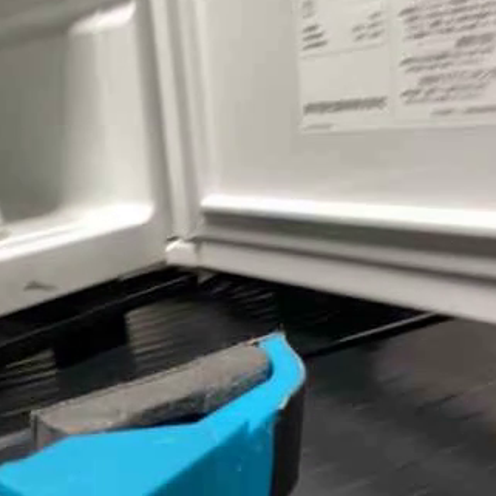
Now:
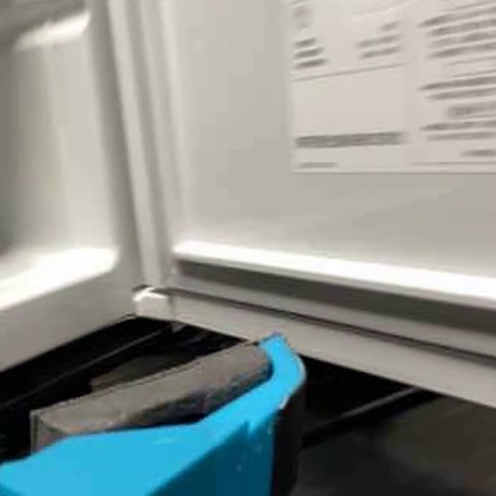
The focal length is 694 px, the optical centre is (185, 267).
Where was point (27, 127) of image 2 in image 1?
[77, 101]
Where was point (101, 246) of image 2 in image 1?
[139, 201]
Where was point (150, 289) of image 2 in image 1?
[180, 240]
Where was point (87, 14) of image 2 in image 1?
[132, 5]
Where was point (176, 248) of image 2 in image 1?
[203, 201]
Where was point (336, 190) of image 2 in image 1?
[334, 147]
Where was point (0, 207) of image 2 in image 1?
[51, 172]
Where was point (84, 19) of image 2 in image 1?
[129, 9]
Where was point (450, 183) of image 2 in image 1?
[420, 137]
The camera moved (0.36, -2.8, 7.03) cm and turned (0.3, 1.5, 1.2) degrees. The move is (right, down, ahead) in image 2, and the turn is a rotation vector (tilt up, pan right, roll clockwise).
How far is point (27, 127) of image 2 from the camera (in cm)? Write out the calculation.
In image 1: (77, 101)
Lens distortion: small
With the camera's turn undone = (77, 101) rotated by (-0.3, -1.5, -1.2) degrees = (55, 107)
Parallax in x = 55 − 27 = 28 px
Pixels from centre = 55 − 185 = -130 px
Depth = (focal length × move right − pixels from centre × move ahead) ÷ parallax = (694 × 0.36 − (-130) × 7.03) ÷ 28 = (249.84 − (-913.9)) ÷ 28 = 1163.74 ÷ 28 = 41.6 cm
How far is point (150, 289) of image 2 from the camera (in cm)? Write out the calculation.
In image 1: (180, 240)
Lens distortion: small
With the camera's turn undone = (180, 240) rotated by (-0.3, -1.5, -1.2) degrees = (161, 244)
Parallax in y = 244 − 289 = -45 px
Pixels from centre = 244 − 267 = -23 px
Depth = (focal length × move down − pixels from centre × move ahead) ÷ parallax = (694 × (-2.8) − (-23) × 7.03) ÷ (-45) = (-1943.2 − (-161.69)) ÷ (-45) = -1781.51 ÷ (-45) = 39.6 cm
